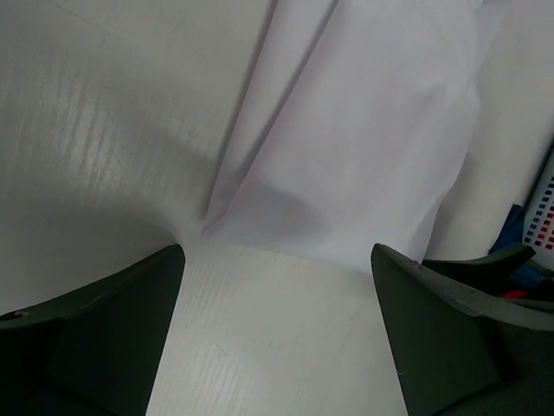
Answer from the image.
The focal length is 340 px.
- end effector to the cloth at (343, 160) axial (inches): 3
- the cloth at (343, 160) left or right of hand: right
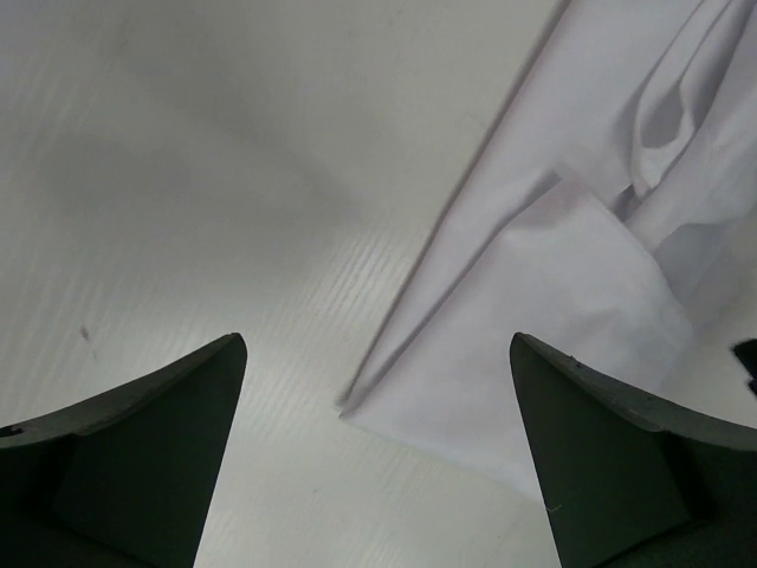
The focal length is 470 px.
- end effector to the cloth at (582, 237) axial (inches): 5
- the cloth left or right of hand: right
